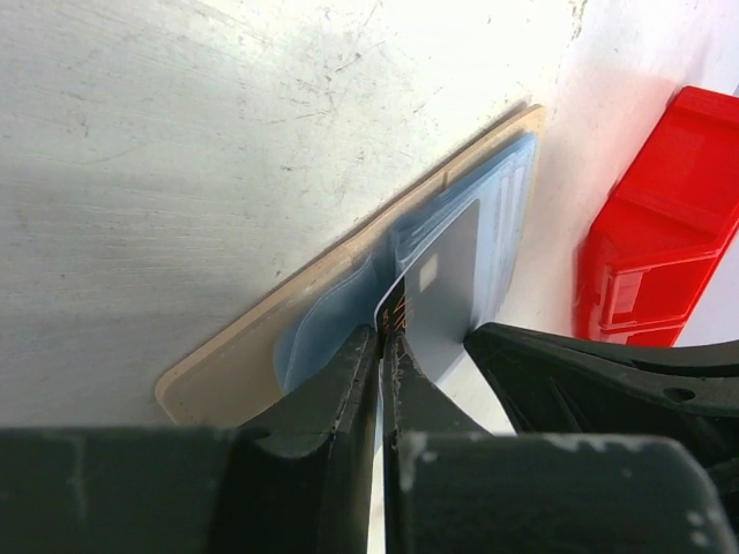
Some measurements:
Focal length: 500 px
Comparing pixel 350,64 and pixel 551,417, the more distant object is pixel 551,417.
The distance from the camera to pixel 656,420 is sixteen centimetres.
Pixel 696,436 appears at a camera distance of fifteen centimetres.
